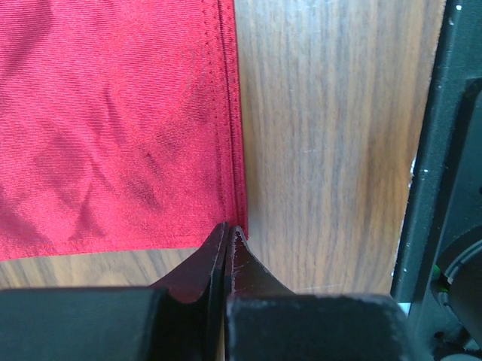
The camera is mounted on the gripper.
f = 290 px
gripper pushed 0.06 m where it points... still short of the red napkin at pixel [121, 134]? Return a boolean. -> false
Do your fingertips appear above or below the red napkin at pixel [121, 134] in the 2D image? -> below
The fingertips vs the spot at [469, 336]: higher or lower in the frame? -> higher
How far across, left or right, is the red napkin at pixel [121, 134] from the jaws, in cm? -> left: 5.1 cm
